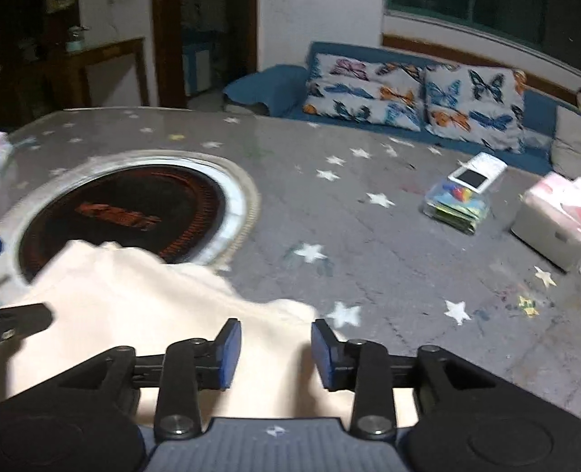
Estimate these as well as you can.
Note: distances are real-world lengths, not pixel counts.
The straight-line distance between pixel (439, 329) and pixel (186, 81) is 3.302 metres.
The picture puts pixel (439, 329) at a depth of 0.210 metres.
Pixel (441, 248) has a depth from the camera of 0.283 metres.
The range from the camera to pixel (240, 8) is 3.226 metres.
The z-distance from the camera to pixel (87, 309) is 0.181 metres.
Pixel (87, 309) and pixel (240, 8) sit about 4.094 metres from each other.
